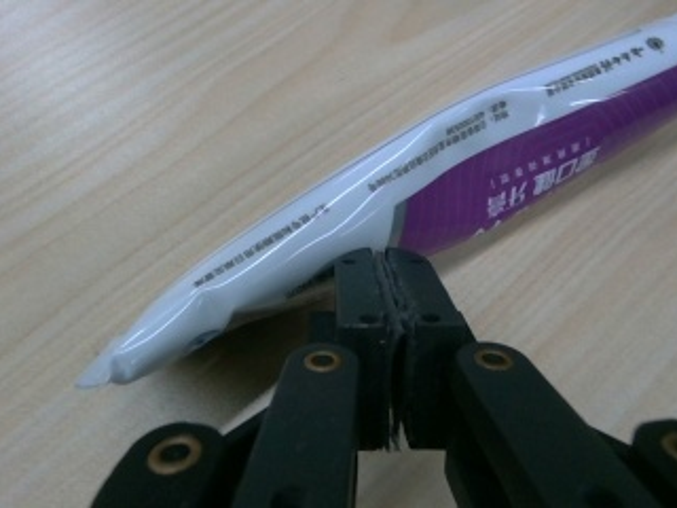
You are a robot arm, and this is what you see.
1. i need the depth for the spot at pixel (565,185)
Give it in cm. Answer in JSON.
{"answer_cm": 13.1}
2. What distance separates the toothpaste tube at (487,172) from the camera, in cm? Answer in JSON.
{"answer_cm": 10.0}
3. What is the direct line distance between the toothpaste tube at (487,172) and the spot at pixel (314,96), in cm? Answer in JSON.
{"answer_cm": 8.0}
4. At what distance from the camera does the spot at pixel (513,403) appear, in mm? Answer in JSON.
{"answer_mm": 61}
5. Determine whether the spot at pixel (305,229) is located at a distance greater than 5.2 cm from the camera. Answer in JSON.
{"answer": true}
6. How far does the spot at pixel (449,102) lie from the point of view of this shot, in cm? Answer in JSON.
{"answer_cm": 15.3}
